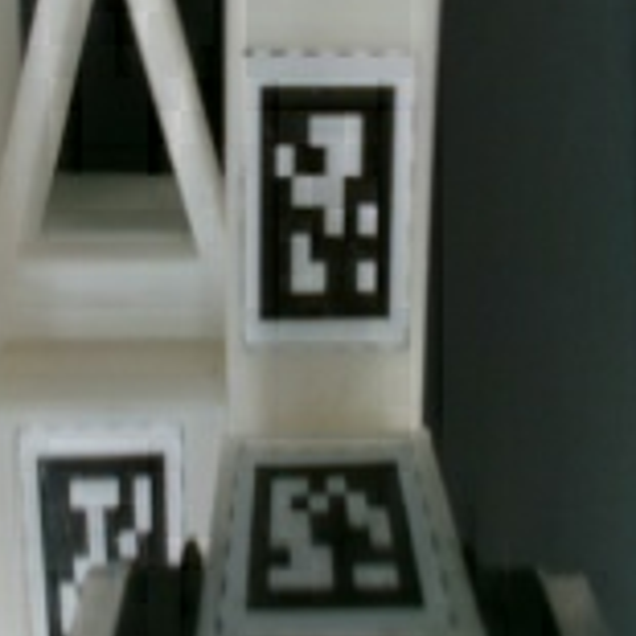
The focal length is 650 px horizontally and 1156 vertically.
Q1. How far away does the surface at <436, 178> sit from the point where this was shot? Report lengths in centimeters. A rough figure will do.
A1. 20 centimeters

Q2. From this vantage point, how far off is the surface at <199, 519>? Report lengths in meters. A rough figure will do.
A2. 0.10 meters

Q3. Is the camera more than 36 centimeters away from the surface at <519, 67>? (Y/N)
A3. N

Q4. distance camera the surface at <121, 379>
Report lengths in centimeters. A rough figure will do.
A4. 10 centimeters

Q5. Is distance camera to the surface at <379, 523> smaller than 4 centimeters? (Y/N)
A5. N

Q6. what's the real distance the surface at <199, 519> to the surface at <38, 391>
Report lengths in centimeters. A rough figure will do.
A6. 3 centimeters

